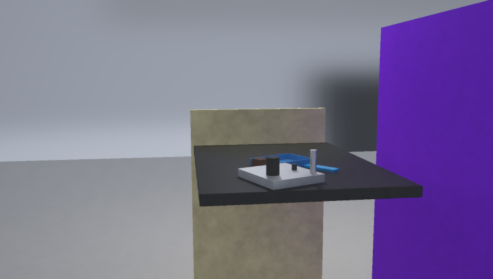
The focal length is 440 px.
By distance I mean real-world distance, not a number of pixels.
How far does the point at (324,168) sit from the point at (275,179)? 0.25 m
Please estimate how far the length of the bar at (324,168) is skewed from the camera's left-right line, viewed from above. 43 deg
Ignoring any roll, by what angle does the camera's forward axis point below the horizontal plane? 8 deg
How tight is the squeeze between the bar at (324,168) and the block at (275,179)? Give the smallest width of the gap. 0.07 m
